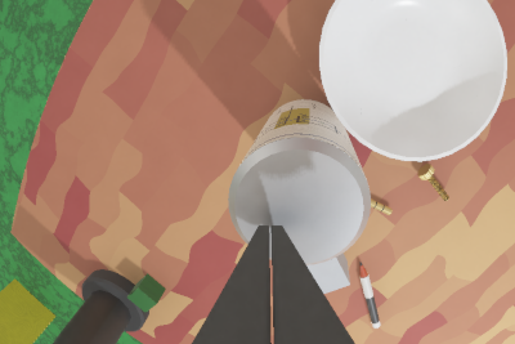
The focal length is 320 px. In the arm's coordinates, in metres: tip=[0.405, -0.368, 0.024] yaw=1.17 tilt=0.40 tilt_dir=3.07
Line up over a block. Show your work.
Block: at (147, 293)
Going straight down, the gripper lands at: (272, 225)
Offset right in the picture: about -0.145 m
Offset up in the picture: about -0.155 m
Picture right, in the arm's axes = (cos(yaw), sin(yaw)) = (cos(1.17), sin(1.17)) = (0.390, 0.921)
Picture up, in the arm's axes = (-sin(yaw), cos(yaw)) = (-0.921, 0.390)
Move = offset right * picture right + offset up * picture up = -0.145 * (0.390, 0.921) + (-0.155) * (-0.921, 0.390) = (0.086, -0.194) m
Goal = tip + move = (0.405, -0.368) + (0.086, -0.194) = (0.491, -0.562) m
Distance to move = sqrt(0.086^2 + (-0.194)^2) = 0.212 m
Lined up before the move (within 0.02 m)? 0.212 >= 0.02, so no
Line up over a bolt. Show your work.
Bolt: at (426, 173)
Going straight down, the gripper lands at: (272, 225)
Offset right in the picture: about 0.112 m
Offset up in the picture: about -0.013 m, ignoring height (the point only appears above the landing spot because of the viewpoint)
Picture right, in the arm's axes = (cos(yaw), sin(yaw)) = (cos(1.17), sin(1.17)) = (0.390, 0.921)
Picture up, in the arm's axes = (-sin(yaw), cos(yaw)) = (-0.921, 0.390)
Move = offset right * picture right + offset up * picture up = 0.112 * (0.390, 0.921) + (-0.013) * (-0.921, 0.390) = (0.056, 0.098) m
Goal = tip + move = (0.405, -0.368) + (0.056, 0.098) = (0.461, -0.270) m
Distance to move = sqrt(0.056^2 + 0.098^2) = 0.113 m
Lined up before the move (within 0.02 m)? 0.113 >= 0.02, so no
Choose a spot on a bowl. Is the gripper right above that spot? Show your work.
Bowl: at (412, 59)
Going straight down, the gripper lands at: (272, 225)
Offset right in the picture: about 0.095 m
Offset up in the picture: about 0.074 m
Picture right, in the arm's axes = (cos(yaw), sin(yaw)) = (cos(1.17), sin(1.17)) = (0.390, 0.921)
Picture up, in the arm's axes = (-sin(yaw), cos(yaw)) = (-0.921, 0.390)
Move = offset right * picture right + offset up * picture up = 0.095 * (0.390, 0.921) + 0.074 * (-0.921, 0.390) = (-0.031, 0.116) m
Goal = tip + move = (0.405, -0.368) + (-0.031, 0.116) = (0.374, -0.252) m
Distance to move = sqrt((-0.031)^2 + 0.116^2) = 0.120 m
Lined up (within 0.02 m)? 0.120 >= 0.02, so no
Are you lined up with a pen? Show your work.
Pen: at (370, 296)
Going straight down, the gripper lands at: (272, 225)
Offset right in the picture: about 0.082 m
Offset up in the picture: about -0.148 m
Picture right, in the arm's axes = (cos(yaw), sin(yaw)) = (cos(1.17), sin(1.17)) = (0.390, 0.921)
Picture up, in the arm's axes = (-sin(yaw), cos(yaw)) = (-0.921, 0.390)
Move = offset right * picture right + offset up * picture up = 0.082 * (0.390, 0.921) + (-0.148) * (-0.921, 0.390) = (0.168, 0.018) m
Goal = tip + move = (0.405, -0.368) + (0.168, 0.018) = (0.573, -0.350) m
Distance to move = sqrt(0.168^2 + 0.018^2) = 0.169 m
Lined up (within 0.02 m)? 0.169 >= 0.02, so no
